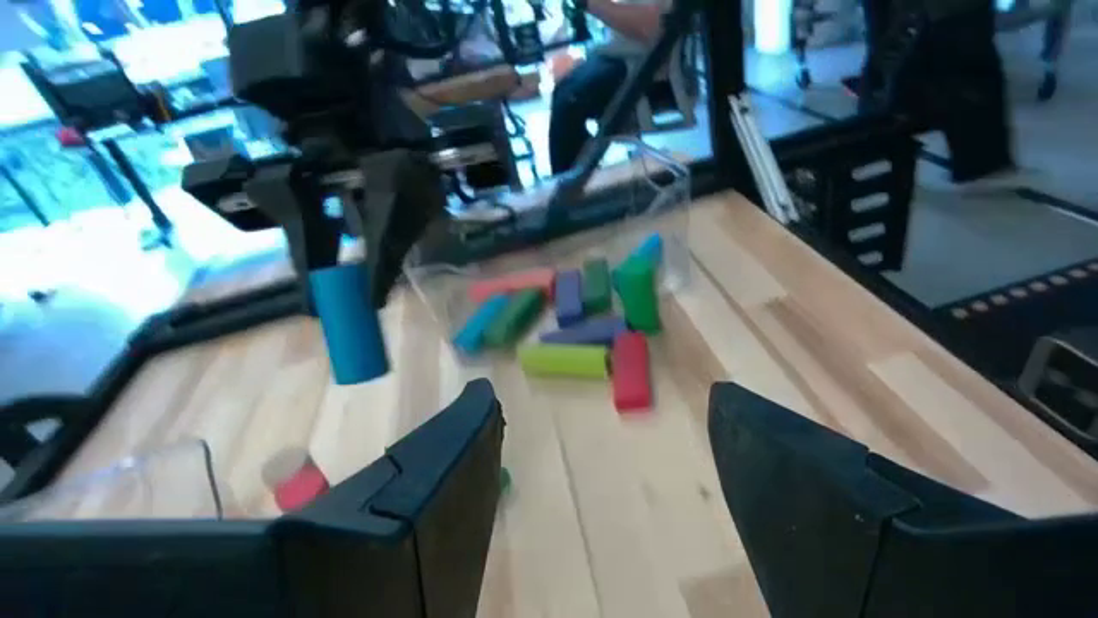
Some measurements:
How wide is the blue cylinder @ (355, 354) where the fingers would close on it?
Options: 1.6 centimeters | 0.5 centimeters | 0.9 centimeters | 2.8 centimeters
2.8 centimeters
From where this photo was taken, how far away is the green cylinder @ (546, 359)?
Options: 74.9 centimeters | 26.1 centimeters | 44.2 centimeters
44.2 centimeters
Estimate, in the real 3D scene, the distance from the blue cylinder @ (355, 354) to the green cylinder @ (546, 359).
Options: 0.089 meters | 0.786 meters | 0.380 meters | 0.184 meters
0.184 meters
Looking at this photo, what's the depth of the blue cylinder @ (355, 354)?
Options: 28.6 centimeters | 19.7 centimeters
28.6 centimeters
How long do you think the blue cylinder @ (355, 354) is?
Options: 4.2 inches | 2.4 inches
2.4 inches
